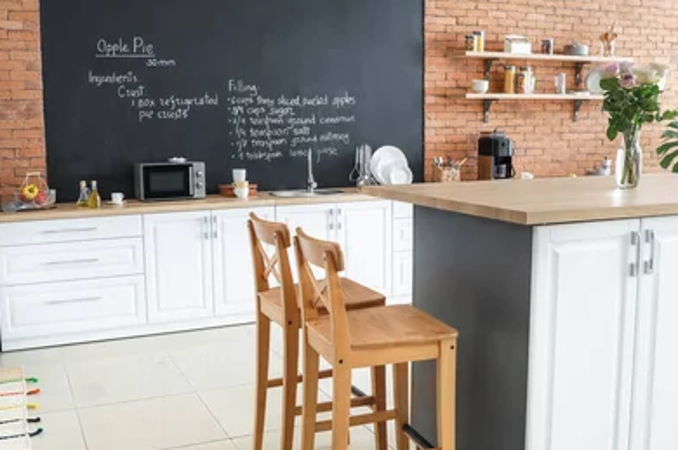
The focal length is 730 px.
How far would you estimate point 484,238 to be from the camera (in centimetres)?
252

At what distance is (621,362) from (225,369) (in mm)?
2304

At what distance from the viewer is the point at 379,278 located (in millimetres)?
5362

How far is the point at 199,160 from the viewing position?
5.30 meters

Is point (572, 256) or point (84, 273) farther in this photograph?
point (84, 273)

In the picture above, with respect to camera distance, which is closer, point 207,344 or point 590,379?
point 590,379

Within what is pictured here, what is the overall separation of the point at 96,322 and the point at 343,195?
187 centimetres

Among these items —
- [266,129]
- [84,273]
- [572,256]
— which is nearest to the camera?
[572,256]

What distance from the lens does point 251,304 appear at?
5.02m

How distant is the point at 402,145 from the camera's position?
5970 millimetres

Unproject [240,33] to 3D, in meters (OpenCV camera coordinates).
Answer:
(-0.72, -1.40, 5.32)

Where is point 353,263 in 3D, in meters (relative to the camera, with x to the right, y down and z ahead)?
(0.10, 0.27, 5.24)

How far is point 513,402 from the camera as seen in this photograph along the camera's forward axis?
7.82 ft

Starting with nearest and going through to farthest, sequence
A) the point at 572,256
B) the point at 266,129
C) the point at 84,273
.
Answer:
1. the point at 572,256
2. the point at 84,273
3. the point at 266,129

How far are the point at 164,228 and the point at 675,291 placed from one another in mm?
3118

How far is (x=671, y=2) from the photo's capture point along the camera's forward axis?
7016 mm

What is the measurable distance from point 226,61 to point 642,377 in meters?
3.73

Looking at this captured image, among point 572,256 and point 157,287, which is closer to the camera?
point 572,256

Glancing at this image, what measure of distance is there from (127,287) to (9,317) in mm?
730

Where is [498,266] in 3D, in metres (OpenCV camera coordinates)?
(0.52, 0.14, 2.45)

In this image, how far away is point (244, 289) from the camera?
496cm

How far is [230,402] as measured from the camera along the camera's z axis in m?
3.64

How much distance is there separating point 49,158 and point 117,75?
2.41ft
